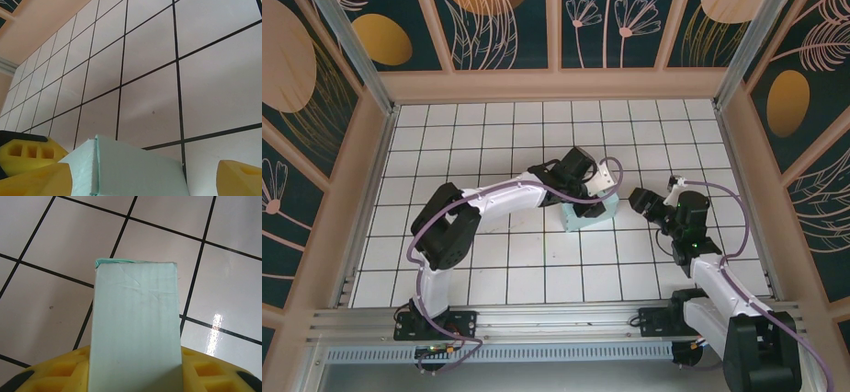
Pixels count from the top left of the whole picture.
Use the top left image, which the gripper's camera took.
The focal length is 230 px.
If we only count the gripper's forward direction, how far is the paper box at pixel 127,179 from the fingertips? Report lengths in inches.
~1.7 in
